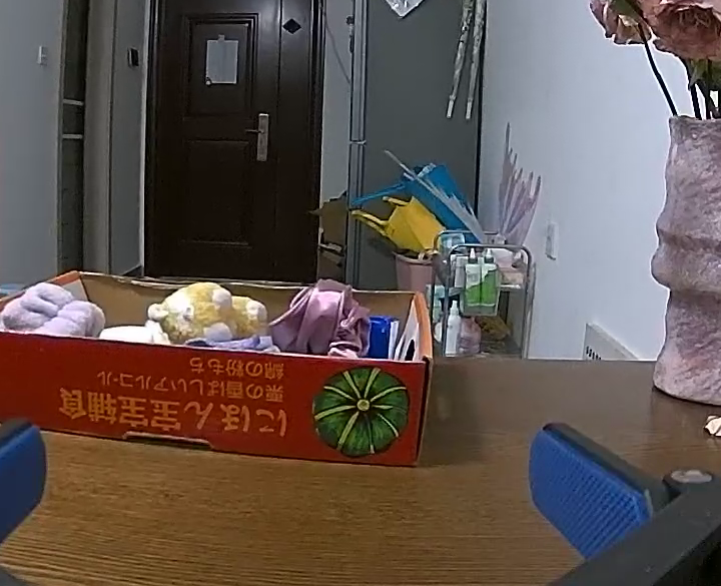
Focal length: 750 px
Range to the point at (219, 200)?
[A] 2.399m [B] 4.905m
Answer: B
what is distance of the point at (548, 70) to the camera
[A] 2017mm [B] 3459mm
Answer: A
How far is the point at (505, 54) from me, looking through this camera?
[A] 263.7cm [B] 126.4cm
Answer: A
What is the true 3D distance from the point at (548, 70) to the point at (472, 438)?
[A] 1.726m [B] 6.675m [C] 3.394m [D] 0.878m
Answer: A
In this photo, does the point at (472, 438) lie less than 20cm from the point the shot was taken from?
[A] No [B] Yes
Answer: A
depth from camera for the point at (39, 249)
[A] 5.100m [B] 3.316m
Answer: B
